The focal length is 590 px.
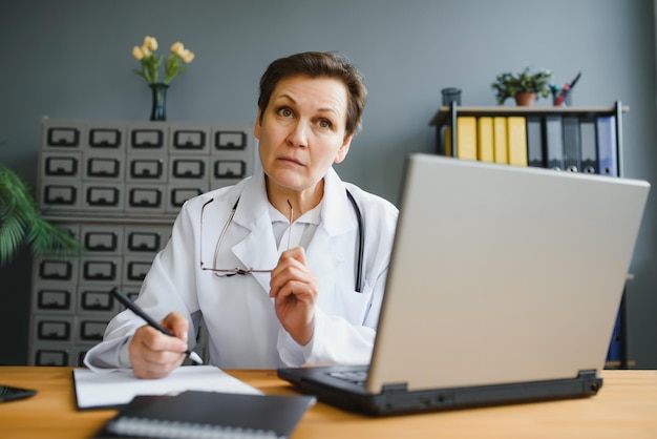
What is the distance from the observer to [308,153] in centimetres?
137

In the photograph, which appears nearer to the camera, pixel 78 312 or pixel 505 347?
pixel 505 347

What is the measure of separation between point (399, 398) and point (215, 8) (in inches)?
129

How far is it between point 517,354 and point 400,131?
2771mm

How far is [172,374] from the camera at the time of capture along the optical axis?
92 centimetres

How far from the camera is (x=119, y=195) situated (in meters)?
2.99

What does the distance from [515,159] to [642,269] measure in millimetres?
1025

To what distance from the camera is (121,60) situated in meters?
3.46

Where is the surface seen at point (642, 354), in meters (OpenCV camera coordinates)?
(1.69, 0.73, 3.17)

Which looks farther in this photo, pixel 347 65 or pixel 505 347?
pixel 347 65

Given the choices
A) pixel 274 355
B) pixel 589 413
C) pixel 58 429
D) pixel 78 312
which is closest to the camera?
pixel 58 429

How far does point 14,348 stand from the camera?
3348 mm

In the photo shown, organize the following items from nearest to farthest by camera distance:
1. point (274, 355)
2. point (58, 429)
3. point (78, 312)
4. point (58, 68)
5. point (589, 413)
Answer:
point (58, 429)
point (589, 413)
point (274, 355)
point (78, 312)
point (58, 68)

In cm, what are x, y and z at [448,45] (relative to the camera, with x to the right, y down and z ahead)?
(69, -100, 340)

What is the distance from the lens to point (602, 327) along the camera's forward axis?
76 centimetres

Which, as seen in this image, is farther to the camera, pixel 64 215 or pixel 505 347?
pixel 64 215

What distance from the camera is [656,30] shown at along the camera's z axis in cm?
326

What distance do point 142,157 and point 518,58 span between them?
215 centimetres

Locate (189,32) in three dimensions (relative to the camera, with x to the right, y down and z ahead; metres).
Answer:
(-0.82, -1.10, 3.46)

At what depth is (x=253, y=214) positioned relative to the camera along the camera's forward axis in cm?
141

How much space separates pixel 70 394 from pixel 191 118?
110 inches

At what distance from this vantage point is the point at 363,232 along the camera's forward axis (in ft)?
4.73

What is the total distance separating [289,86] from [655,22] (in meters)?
2.79
